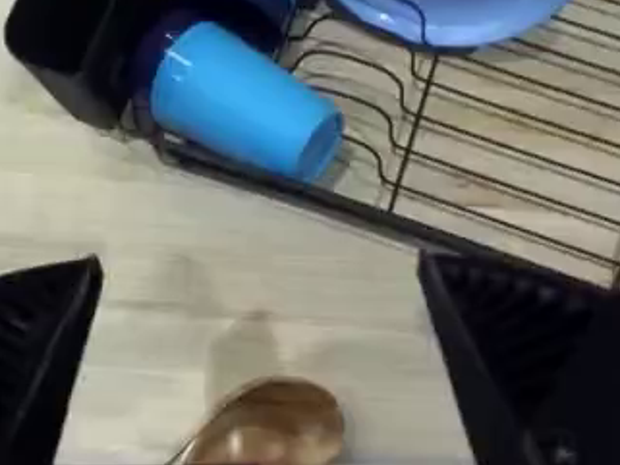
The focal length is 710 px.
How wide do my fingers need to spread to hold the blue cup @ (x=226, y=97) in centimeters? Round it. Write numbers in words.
six centimetres
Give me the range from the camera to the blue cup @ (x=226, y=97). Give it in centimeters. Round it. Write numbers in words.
forty-one centimetres
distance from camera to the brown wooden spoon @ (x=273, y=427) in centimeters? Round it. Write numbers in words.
forty-four centimetres
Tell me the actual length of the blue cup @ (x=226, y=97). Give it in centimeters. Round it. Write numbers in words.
thirteen centimetres
